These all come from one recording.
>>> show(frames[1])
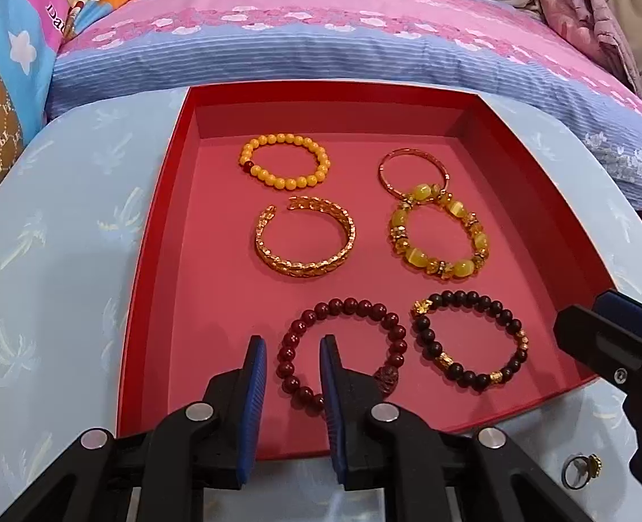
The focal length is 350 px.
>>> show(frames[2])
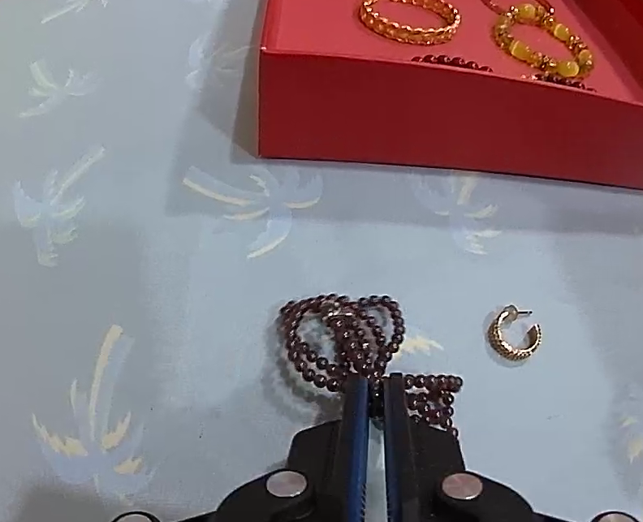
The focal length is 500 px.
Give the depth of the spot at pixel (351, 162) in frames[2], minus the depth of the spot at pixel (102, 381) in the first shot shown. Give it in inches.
1.9
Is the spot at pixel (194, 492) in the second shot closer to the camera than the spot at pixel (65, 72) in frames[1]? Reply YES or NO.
YES
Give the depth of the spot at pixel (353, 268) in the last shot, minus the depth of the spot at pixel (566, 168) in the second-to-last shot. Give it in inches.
-5.0
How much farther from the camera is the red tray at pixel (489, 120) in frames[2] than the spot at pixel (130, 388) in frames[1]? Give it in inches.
2.6
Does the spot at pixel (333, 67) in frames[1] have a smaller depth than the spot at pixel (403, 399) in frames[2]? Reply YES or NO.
NO
